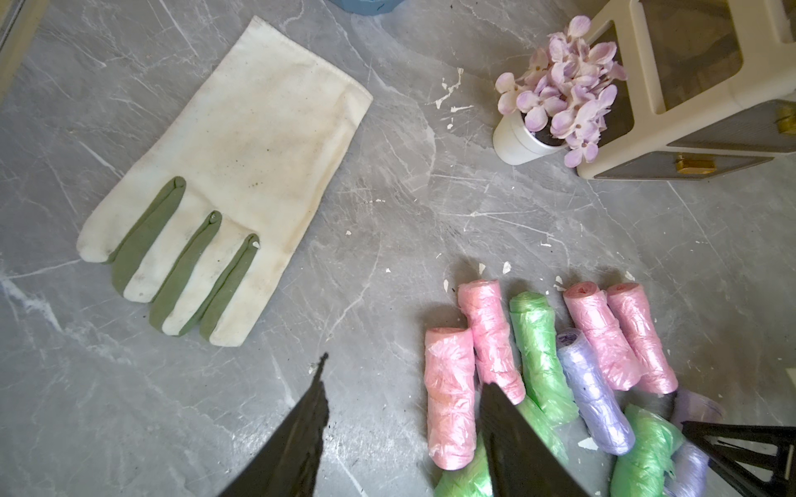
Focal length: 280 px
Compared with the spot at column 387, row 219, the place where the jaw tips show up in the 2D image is lower.
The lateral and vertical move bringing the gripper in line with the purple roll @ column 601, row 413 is 19.0 cm right and 16.7 cm down.
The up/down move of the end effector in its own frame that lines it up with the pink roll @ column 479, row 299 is 6.5 cm down.
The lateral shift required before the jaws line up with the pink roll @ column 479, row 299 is 6.9 cm right.
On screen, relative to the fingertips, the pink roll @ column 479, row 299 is higher.
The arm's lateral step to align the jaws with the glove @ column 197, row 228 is 16.1 cm left.
